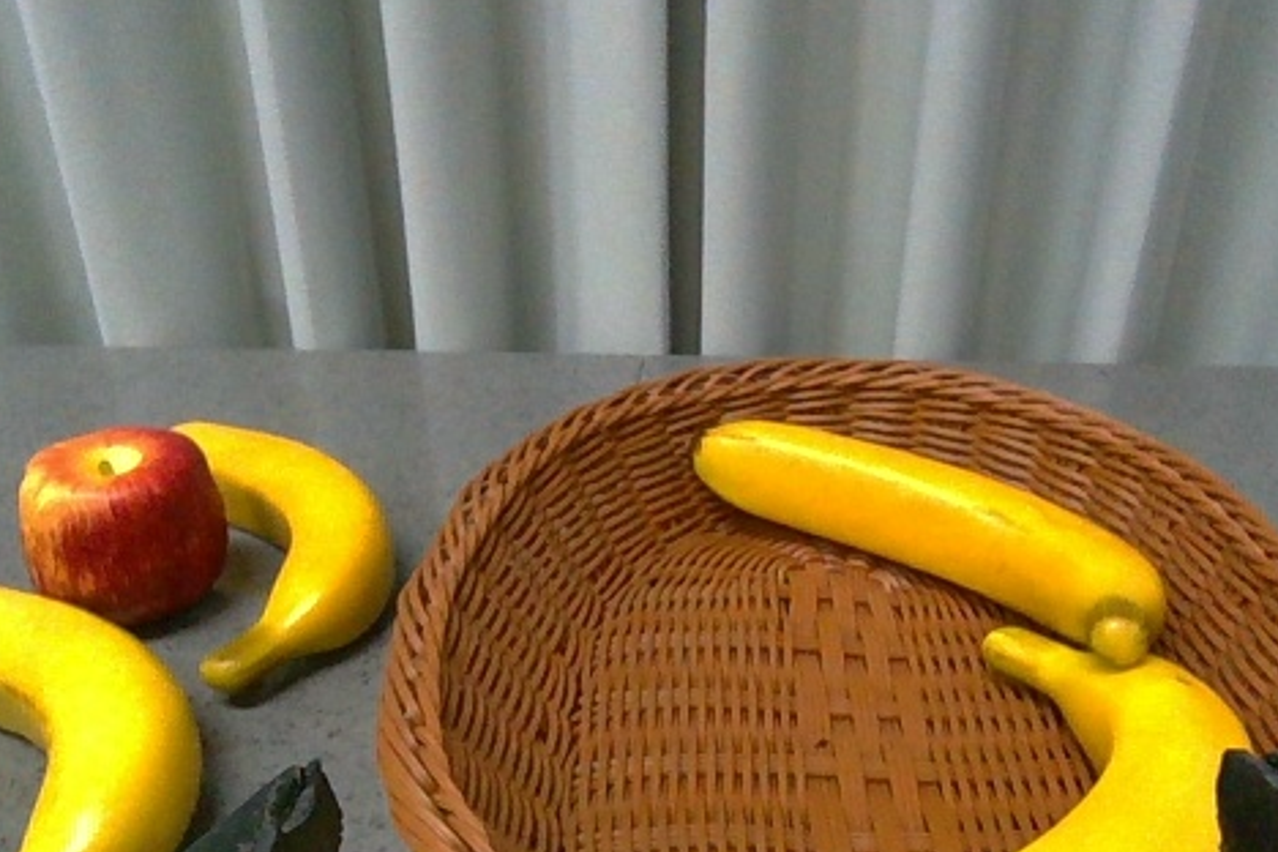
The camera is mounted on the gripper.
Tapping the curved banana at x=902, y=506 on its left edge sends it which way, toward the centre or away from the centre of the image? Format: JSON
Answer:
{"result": "away from the centre"}
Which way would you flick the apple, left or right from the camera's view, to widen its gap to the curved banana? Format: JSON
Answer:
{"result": "left"}
